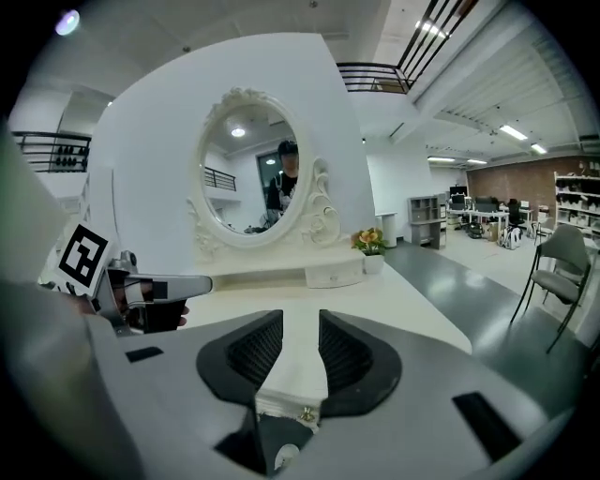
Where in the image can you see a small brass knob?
(305, 413)

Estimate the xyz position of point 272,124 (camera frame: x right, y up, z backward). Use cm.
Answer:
(-11.0, 44.6, -45.2)

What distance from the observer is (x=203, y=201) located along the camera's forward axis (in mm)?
538

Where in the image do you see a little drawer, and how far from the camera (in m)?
(333,274), 0.390 m

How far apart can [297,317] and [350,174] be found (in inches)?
19.22

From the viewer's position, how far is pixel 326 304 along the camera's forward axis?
0.34m

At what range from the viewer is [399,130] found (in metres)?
2.11

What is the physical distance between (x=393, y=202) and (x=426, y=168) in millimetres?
1225

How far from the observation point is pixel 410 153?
2367mm

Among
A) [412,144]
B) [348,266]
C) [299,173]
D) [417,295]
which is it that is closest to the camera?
[417,295]

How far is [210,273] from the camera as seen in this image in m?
0.50

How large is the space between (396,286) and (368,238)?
163 mm

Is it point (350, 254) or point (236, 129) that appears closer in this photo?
point (350, 254)

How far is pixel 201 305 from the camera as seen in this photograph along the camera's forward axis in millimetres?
422

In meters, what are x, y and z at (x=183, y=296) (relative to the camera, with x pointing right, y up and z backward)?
(-0.138, -0.067, -0.132)

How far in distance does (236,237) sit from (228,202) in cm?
15.8

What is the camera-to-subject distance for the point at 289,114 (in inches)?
16.30

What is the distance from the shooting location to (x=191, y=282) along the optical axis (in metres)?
0.14

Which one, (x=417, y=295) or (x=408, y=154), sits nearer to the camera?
(x=417, y=295)
